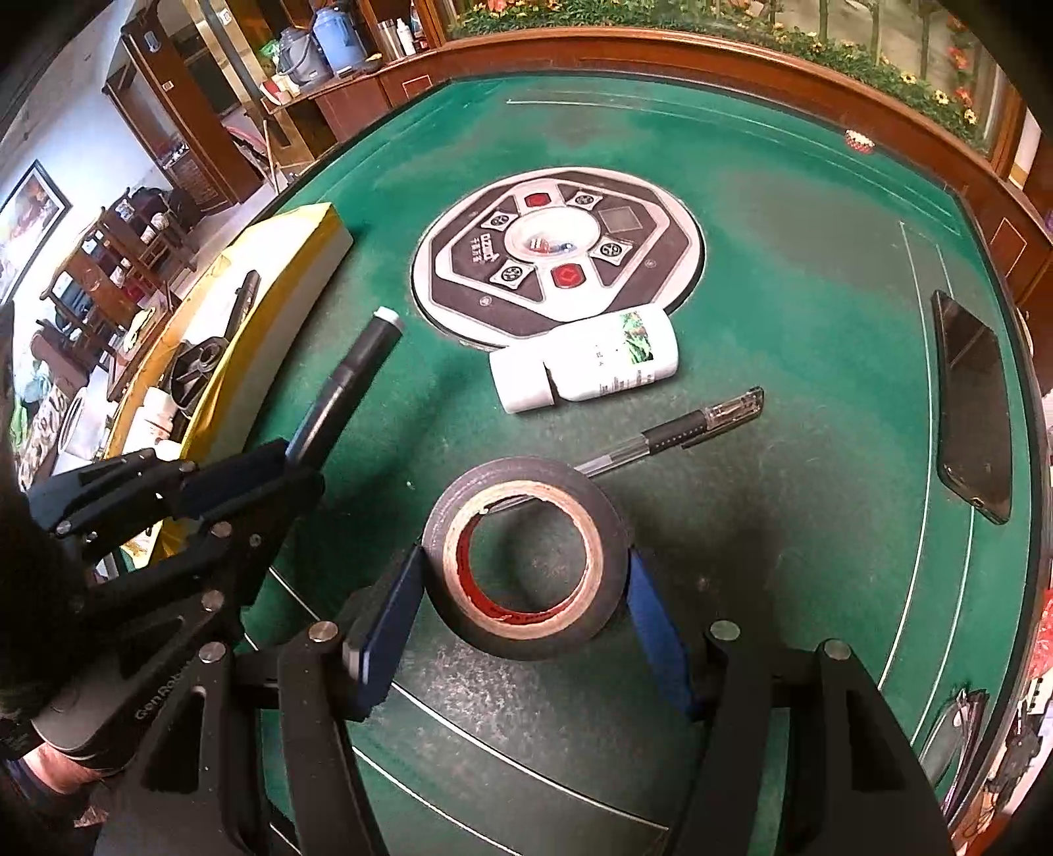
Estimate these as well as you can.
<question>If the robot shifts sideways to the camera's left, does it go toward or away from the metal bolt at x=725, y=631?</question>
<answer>away from</answer>
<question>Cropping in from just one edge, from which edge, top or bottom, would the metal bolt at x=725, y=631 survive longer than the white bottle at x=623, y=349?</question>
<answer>top</answer>
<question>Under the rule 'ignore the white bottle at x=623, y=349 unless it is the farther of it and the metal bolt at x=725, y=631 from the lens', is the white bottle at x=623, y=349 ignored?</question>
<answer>no</answer>
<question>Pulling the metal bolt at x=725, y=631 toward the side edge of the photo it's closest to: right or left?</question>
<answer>right</answer>
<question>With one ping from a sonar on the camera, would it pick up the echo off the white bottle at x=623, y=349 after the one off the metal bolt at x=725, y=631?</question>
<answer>yes</answer>
